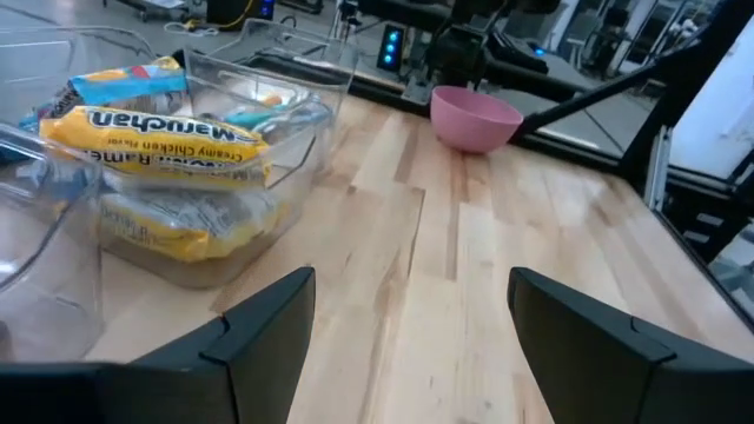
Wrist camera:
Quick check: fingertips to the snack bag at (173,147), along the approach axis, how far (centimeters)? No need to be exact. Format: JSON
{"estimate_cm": 14}

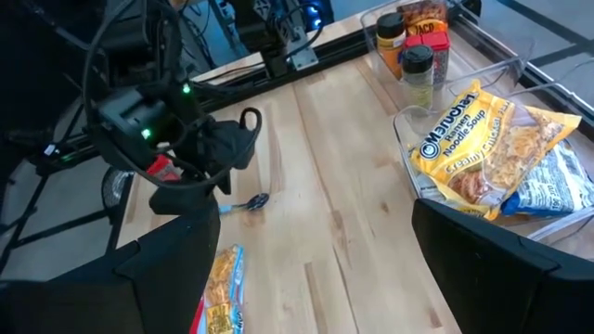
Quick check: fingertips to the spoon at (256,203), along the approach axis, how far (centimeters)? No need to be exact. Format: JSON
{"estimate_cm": 33}

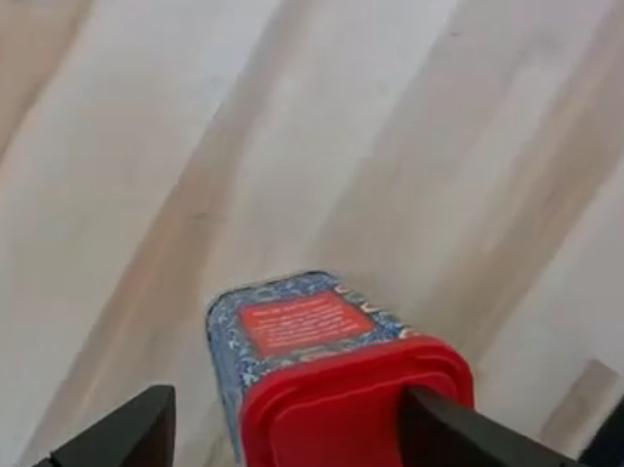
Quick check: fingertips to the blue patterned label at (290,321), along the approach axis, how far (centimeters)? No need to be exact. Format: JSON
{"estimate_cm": 3}

